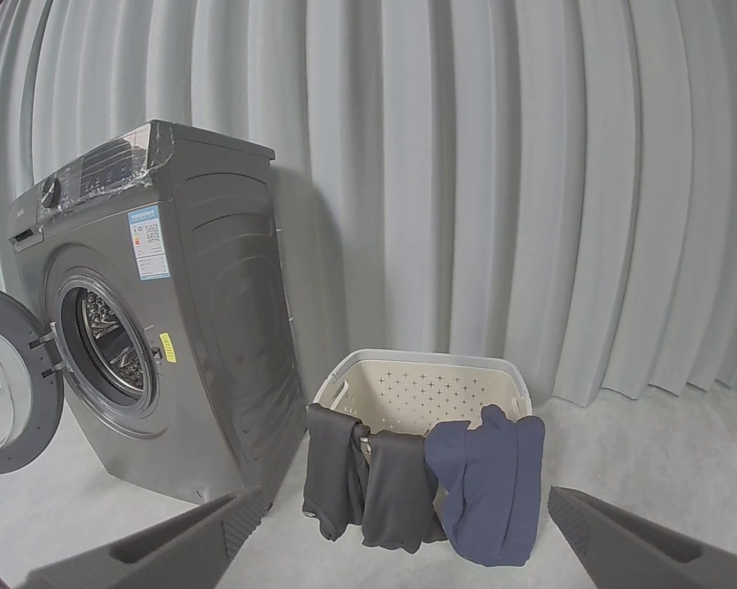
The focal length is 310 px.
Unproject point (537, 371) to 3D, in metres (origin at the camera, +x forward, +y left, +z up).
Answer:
(0.890, -0.554, -0.245)

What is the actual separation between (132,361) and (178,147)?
61.6 centimetres

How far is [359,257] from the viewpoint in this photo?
881mm

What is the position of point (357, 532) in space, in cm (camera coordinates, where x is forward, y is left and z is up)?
(56.8, 3.7, -53.4)

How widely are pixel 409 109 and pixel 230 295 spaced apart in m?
0.648

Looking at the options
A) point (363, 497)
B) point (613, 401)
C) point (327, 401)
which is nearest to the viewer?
point (363, 497)

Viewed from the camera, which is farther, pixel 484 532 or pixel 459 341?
pixel 459 341

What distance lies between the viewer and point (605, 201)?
0.738 meters

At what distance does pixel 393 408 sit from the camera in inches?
28.51

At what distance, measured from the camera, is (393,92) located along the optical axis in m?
0.786

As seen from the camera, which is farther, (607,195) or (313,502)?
(607,195)

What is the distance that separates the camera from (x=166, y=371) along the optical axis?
19.47 inches

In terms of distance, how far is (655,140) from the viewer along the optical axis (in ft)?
2.214

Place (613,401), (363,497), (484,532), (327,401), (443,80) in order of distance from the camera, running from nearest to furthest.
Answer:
1. (484,532)
2. (363,497)
3. (327,401)
4. (443,80)
5. (613,401)

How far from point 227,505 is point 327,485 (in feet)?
1.582

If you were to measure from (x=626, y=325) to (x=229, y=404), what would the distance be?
47.99 inches

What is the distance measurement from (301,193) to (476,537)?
0.932 meters

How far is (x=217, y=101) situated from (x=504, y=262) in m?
0.981

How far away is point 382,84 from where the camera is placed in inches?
31.61

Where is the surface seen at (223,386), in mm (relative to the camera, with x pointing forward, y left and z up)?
(536, 278, -167)

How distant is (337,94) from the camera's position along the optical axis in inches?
29.15

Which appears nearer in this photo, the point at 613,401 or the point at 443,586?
the point at 443,586

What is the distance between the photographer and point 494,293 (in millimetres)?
843
